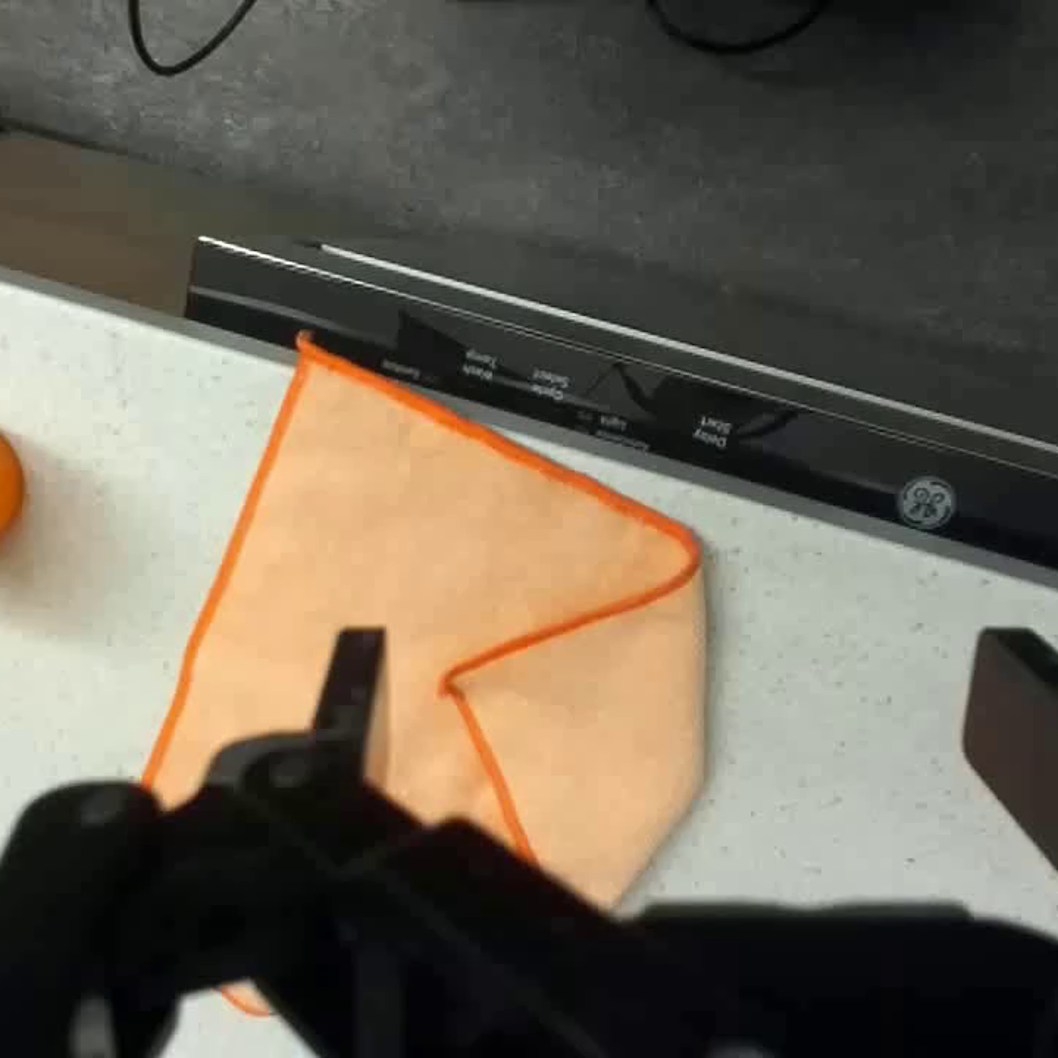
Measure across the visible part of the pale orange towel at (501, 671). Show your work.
True size ≈ 19.7 cm
Edges: (220, 566), (702, 746)
Size in pixels = √((702 - 220)² + (746 - 566)²) = 515 px
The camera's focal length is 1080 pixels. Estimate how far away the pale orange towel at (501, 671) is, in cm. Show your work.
Depth = focal length × true size / size in pixels = 1080 × 19.7 / 515 = 41.3 cm
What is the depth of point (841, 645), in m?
0.38
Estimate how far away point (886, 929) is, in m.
0.10
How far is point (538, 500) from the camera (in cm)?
38.8
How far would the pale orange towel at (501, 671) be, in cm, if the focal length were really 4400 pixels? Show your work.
Depth = focal length × true size / size in pixels = 4400 × 19.7 / 515 = 168.3 cm
